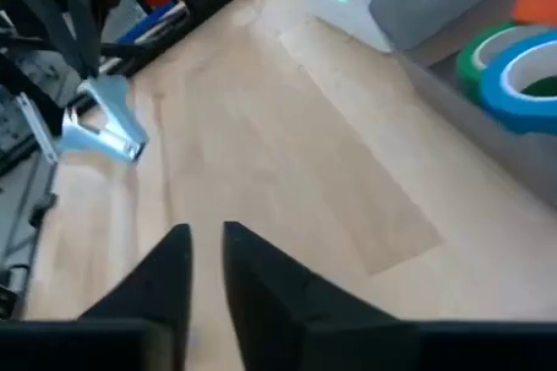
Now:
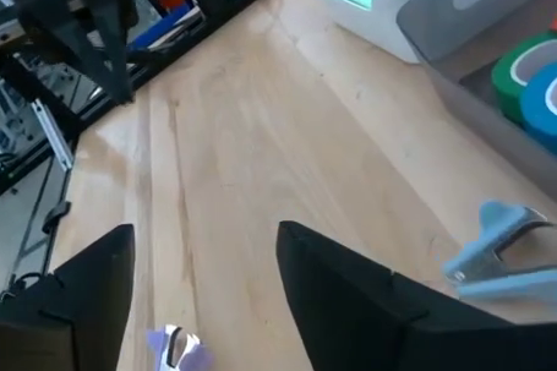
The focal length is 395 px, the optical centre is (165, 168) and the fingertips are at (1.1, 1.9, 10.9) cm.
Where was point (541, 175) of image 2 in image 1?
[501, 153]
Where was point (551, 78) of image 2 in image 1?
[508, 61]
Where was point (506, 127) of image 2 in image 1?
[469, 109]
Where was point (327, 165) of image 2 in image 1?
[307, 153]
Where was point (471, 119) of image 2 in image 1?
[439, 102]
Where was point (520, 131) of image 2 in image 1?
[483, 112]
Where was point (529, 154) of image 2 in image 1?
[490, 134]
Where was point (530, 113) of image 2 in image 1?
[491, 94]
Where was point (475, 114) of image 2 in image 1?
[442, 98]
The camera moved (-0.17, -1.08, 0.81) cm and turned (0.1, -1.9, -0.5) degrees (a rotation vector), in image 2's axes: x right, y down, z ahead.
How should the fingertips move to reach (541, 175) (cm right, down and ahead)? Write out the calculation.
Same point in image 1: (501, 153)
Lens distortion: small
With the camera's turn undone = (501, 153) rotated by (-0.1, 1.9, 0.5) degrees = (524, 156)
Parallax in y = 156 - 175 = -19 px
Pixels from centre = 156 - 168 = -12 px
Depth = (focal length × move down - pixels from centre × move ahead) / parallax = (395 × (-1.08) - (-12) × 0.81) / (-19) = (-426.6 - (-9.72)) / (-19) = -416.88 / (-19) = 21.9 cm
Right of the camera ≈ 21.2 cm
Down from the camera ≈ 0.4 cm
From the fingertips = (right, down, depth) - fingertips = (21.2, 0.4, 21.9) - (1.1, 1.9, 10.9) = (20.1, -1.5, 11.0) cm
Between the fingers? no
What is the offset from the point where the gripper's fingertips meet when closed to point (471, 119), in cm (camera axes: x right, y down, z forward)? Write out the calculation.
Same point in image 1: (439, 102)
Lens distortion: small
With the camera's turn undone = (439, 102) rotated by (-0.1, 1.9, 0.5) degrees = (459, 104)
Parallax in y = 104 - 119 = -15 px
Pixels from centre = 104 - 168 = -64 px
Depth = (focal length × move down - pixels from centre × move ahead) / parallax = (395 × (-1.08) - (-64) × 0.81) / (-15) = (-426.6 - (-51.84)) / (-15) = -374.76 / (-15) = 25.0 cm
Right of the camera ≈ 19.7 cm
Down from the camera ≈ -3.2 cm
From the fingertips = (right, down, depth) - fingertips = (19.7, -3.2, 25.0) - (1.1, 1.9, 10.9) = (18.6, -5.1, 14.1) cm
Between the fingers? no
